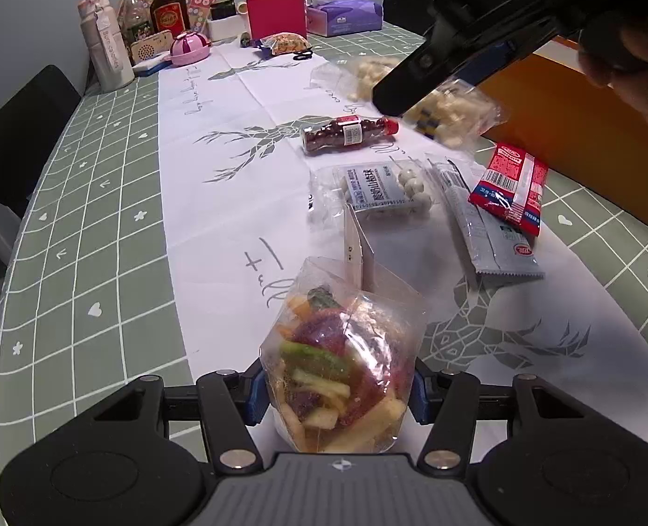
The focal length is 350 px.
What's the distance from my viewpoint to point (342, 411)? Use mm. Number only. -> 112
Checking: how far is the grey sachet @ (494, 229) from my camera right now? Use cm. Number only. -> 23.7
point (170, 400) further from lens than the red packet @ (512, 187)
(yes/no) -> No.
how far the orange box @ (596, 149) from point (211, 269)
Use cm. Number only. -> 37.4
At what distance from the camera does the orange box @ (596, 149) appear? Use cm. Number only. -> 25.6
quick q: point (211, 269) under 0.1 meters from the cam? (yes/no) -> No.
